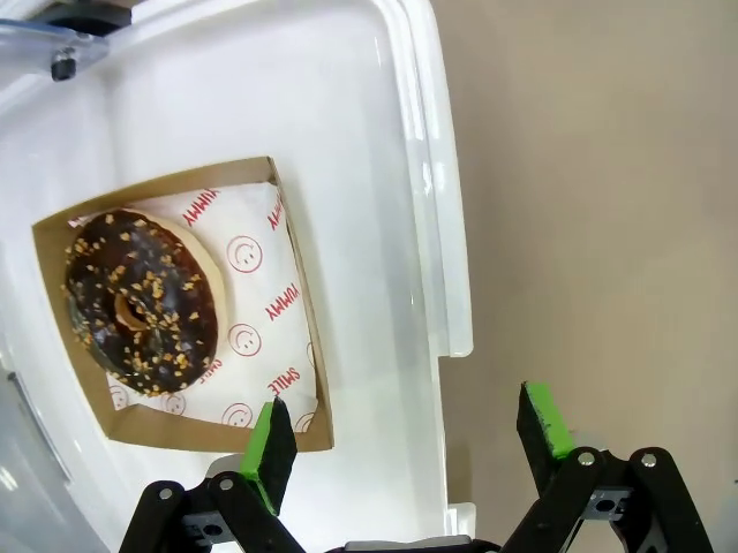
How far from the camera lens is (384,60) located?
0.504 ft

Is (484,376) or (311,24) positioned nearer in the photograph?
(311,24)

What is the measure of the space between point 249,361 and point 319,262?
0.215 ft

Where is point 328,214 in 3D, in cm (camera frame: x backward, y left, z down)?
(-17.7, 1.7, -2.9)

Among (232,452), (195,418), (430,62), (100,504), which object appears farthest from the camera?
(100,504)

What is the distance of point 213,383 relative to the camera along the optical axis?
8.24 inches

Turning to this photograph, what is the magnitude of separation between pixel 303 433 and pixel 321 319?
56mm

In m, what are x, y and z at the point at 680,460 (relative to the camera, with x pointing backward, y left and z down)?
(-0.217, -0.223, 0.127)

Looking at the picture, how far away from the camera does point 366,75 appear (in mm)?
157

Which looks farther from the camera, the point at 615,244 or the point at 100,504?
the point at 100,504

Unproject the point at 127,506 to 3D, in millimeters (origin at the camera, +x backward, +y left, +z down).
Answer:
(-265, 195, 183)

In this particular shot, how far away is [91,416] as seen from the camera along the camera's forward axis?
238 mm

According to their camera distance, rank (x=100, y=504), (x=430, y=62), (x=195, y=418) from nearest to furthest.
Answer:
(x=430, y=62) < (x=195, y=418) < (x=100, y=504)

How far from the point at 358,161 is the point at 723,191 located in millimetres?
199

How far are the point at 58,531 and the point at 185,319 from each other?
25.0 cm

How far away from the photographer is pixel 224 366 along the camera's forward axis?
0.21 m

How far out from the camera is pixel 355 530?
238mm

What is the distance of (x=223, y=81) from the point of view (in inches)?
6.34

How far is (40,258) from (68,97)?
3.48 inches

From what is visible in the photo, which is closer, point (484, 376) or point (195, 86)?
point (195, 86)

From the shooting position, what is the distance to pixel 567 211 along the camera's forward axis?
0.584 ft

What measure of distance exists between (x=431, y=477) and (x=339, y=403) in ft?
0.22

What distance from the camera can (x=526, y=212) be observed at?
18.0 cm
